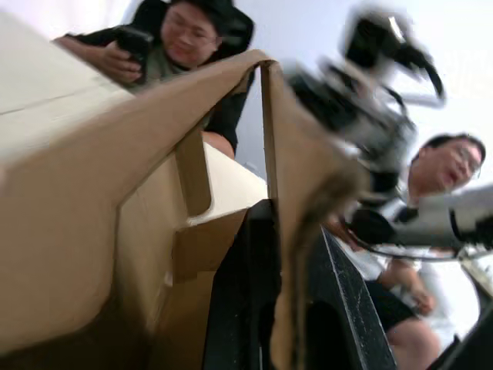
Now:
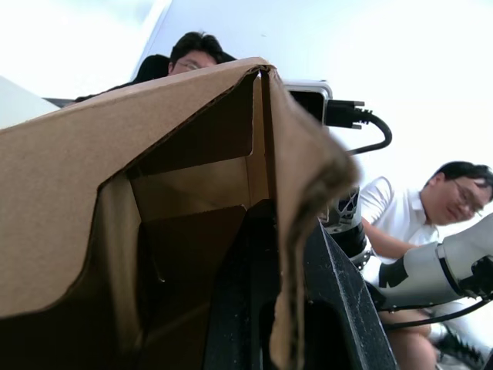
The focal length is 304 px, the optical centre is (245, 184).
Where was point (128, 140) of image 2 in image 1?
moved
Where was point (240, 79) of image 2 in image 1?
on the gripper
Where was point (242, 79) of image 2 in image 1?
on the gripper
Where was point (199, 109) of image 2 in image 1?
on the gripper
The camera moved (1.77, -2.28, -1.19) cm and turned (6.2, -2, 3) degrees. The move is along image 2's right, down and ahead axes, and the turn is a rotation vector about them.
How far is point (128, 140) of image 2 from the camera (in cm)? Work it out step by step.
Match in image 1: it moved, so can't triangulate
Depth ≈ 5.7 cm
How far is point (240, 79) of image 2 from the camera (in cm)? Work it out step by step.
Match in image 1: it moves with the camera, so can't triangulate
Depth ≈ 6.3 cm
